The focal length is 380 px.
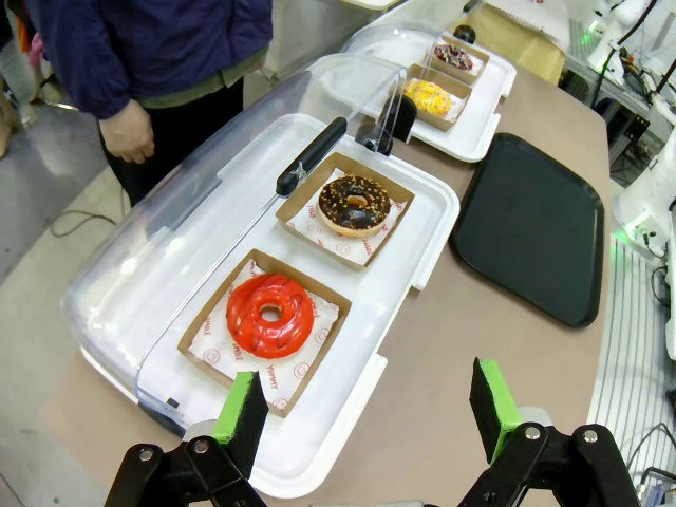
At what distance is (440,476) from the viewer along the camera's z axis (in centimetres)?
35.7

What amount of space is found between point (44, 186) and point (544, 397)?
86.60 inches

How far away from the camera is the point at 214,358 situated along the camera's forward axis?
0.381 m

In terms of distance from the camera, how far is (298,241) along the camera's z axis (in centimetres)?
47.5

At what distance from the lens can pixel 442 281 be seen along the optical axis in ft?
1.576

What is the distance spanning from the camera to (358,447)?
1.198 feet

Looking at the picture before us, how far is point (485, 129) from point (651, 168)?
0.510m

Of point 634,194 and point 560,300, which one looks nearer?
point 560,300

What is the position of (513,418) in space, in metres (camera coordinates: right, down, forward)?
(0.051, 0.046, 0.097)

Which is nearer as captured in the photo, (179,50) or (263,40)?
(179,50)

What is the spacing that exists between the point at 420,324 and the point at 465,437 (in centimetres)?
14.5

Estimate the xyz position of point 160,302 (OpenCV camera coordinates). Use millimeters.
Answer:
(-206, 50, 409)

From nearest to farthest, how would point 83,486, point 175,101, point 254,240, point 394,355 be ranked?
point 394,355
point 254,240
point 175,101
point 83,486

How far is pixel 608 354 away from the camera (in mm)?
589

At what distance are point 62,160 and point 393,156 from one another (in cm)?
195.6

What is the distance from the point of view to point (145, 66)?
0.525 meters

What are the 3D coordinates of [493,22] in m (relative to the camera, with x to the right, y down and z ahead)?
(0.711, -1.080, 1.414)

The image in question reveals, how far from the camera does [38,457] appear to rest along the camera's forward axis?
0.995 m

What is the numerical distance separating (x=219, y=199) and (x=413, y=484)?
1.376ft

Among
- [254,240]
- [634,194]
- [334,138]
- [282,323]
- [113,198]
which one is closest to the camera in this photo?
[334,138]

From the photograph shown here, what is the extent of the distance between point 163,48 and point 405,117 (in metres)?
0.412

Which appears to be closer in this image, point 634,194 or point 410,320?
point 410,320

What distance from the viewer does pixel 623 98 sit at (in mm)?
1420
